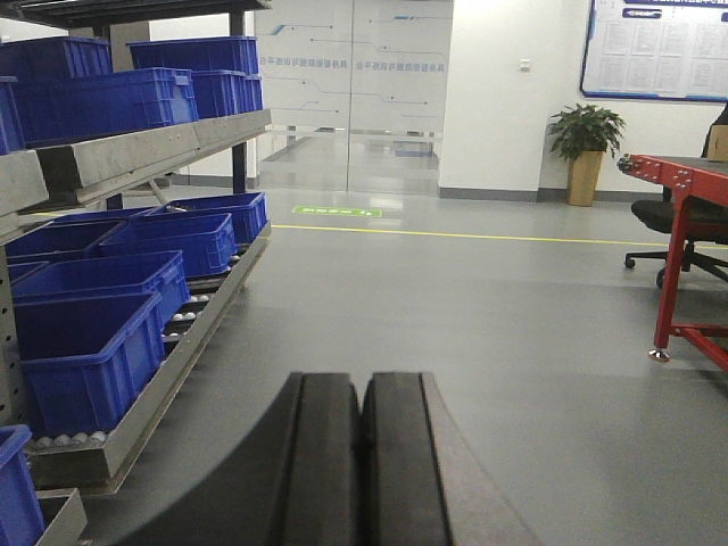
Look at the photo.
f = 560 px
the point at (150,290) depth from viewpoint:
1.5 m.
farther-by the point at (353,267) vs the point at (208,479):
3.2 m.
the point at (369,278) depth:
3.1 m.
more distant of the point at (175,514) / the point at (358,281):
The point at (358,281).
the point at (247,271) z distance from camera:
2.3 m.
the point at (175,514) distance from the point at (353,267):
3.2 m.
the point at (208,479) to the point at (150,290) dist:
1.6 m.
